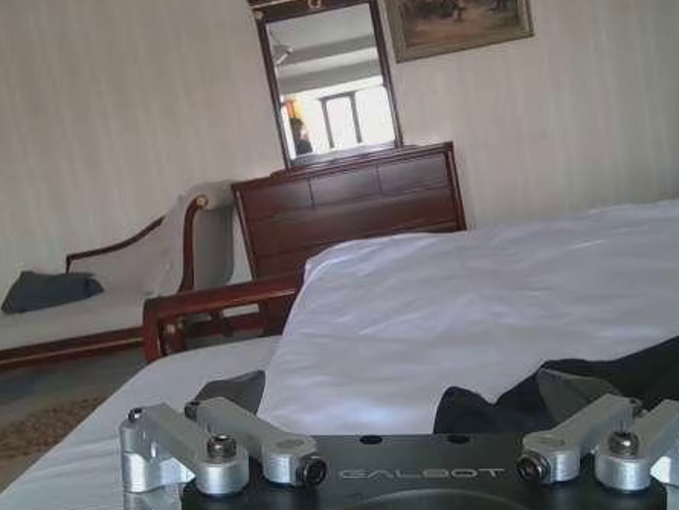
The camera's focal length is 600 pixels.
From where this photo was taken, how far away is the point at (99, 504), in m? 0.86 m
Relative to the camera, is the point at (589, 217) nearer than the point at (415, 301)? No
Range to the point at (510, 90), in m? 3.41 m
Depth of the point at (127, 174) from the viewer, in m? 3.63 m
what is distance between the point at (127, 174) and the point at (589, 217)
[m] 2.90 m
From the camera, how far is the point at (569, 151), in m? 3.44 m
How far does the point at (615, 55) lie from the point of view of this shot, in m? 3.34 m
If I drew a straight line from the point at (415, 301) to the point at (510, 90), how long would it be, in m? 2.85 m
